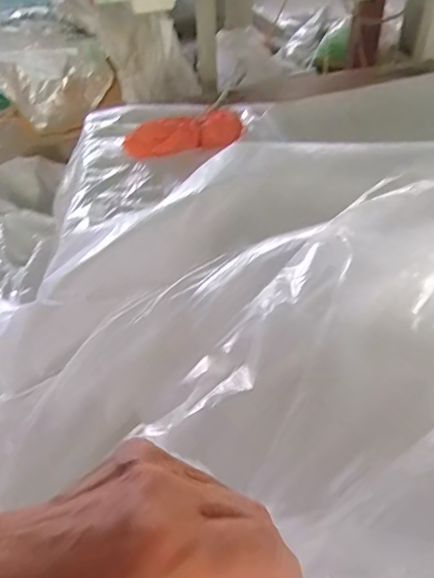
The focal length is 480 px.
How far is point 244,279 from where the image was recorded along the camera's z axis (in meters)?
0.409

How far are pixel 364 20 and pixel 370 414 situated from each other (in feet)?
5.825

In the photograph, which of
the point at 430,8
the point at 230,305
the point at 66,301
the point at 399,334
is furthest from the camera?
the point at 430,8

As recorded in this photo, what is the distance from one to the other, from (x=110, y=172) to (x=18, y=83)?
0.975 meters

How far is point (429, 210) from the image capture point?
315 mm

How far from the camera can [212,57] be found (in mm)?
1460

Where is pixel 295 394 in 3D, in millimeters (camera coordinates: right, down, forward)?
(47, 63, 306)

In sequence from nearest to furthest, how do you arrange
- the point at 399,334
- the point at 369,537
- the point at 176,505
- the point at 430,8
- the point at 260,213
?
the point at 176,505, the point at 369,537, the point at 399,334, the point at 260,213, the point at 430,8

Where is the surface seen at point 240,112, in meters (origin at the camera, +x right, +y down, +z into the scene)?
(0.055, -0.411, 1.089)

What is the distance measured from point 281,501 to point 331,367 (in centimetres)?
8.2

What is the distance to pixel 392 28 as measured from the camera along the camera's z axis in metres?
1.887

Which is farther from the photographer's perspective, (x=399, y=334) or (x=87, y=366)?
(x=87, y=366)

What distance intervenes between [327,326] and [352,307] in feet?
0.063

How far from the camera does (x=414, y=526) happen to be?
27.4 centimetres

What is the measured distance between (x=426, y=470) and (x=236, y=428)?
10.3cm

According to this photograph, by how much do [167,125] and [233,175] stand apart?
595mm

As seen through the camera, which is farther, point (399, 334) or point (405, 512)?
point (399, 334)

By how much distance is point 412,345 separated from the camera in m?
0.309

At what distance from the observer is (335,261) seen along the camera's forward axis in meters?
0.322

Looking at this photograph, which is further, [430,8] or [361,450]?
[430,8]

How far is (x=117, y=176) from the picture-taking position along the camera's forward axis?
960 millimetres

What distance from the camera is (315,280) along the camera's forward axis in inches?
12.82

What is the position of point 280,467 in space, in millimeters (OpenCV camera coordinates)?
(37, 104, 300)
